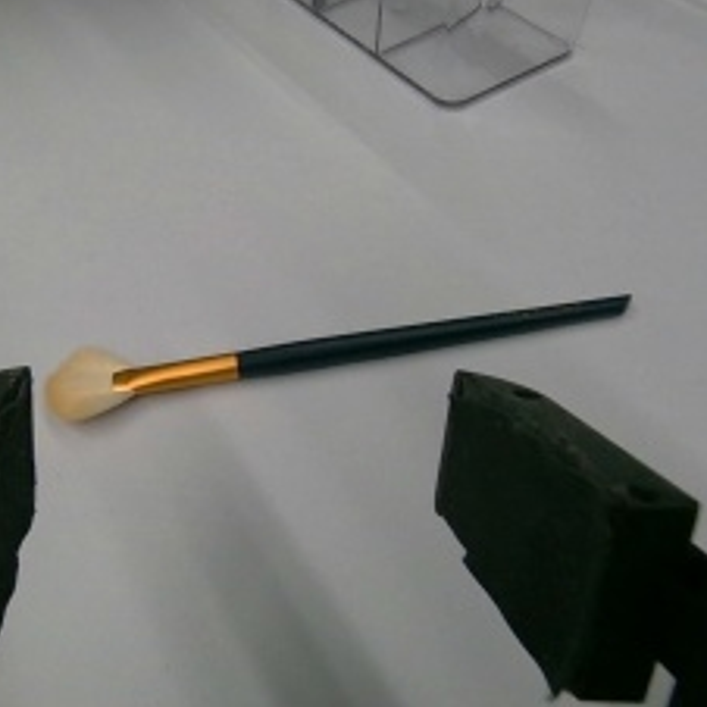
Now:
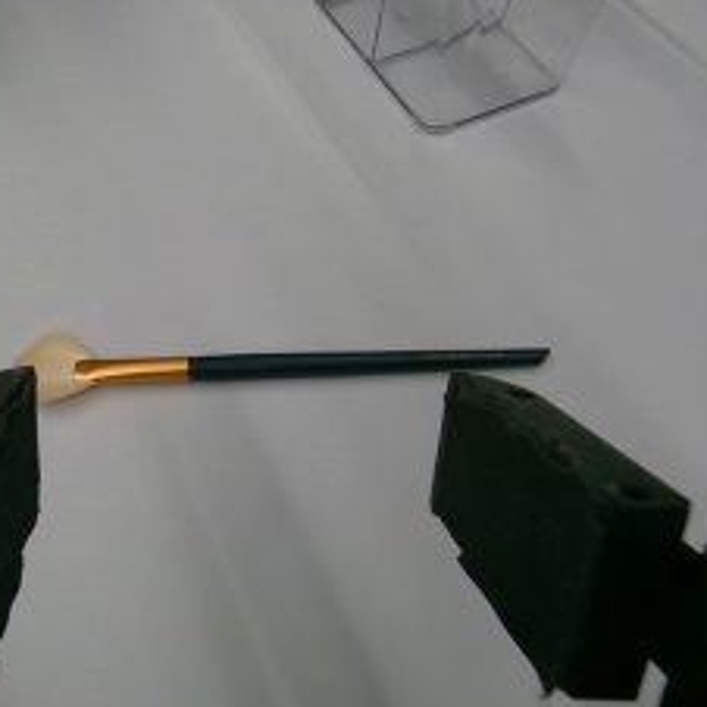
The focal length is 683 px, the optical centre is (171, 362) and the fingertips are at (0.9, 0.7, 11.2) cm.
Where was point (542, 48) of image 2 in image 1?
[547, 18]
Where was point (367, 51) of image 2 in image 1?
[369, 45]
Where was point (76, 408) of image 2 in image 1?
[117, 421]
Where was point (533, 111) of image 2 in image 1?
[551, 76]
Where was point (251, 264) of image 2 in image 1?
[285, 254]
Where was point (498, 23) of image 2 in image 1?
[499, 3]
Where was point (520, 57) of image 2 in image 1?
[526, 30]
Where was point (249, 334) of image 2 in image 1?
[294, 323]
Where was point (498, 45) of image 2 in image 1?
[503, 22]
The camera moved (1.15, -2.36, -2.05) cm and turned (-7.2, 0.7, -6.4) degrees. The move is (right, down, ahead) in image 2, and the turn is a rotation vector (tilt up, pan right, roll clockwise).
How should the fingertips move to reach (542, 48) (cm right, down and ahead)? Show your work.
In image 1: (547, 18)
Lens distortion: small
Corrected for the turn = (547, 18) rotated by (7.2, -0.7, 6.4) degrees = (606, -46)
Parallax in y = -46 - 48 = -94 px
Pixels from centre = -46 - 362 = -408 px
Depth = (focal length · move down - pixels from centre · move ahead) / parallax = (683 · (-2.36) - (-408) · (-2.05)) / (-94) = (-1611.88 - 836.4) / (-94) = -2448.28 / (-94) = 26.0 cm
Right of the camera ≈ 14.2 cm
Down from the camera ≈ -12.2 cm
From the fingertips = (right, down, depth) - fingertips = (14.2, -12.2, 26.0) - (0.9, 0.7, 11.2) = (13.3, -12.9, 14.8) cm
Would closing now pinch that exact spot? no
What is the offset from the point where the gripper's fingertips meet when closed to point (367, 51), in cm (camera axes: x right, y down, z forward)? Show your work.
In image 1: (369, 45)
Lens distortion: small
Corrected for the turn = (369, 45) rotated by (7.2, -0.7, 6.4) degrees = (414, -39)
Parallax in y = -39 - 51 = -90 px
Pixels from centre = -39 - 362 = -401 px
Depth = (focal length · move down - pixels from centre · move ahead) / parallax = (683 · (-2.36) - (-401) · (-2.05)) / (-90) = (-1611.88 - 822.05) / (-90) = -2433.93 / (-90) = 27.0 cm
Right of the camera = (x - centre x) · depth / focal length = (367 - 171) · 27.0 / 683 = 7.7 cm
Down from the camera = (y - centre y) · depth / focal length = (51 - 362) · 27.0 / 683 = -12.3 cm
From the fingertips = (right, down, depth) - fingertips = (7.7, -12.3, 27.0) - (0.9, 0.7, 11.2) = (6.8, -13.0, 15.8) cm
Would closing now pinch that exact spot? no
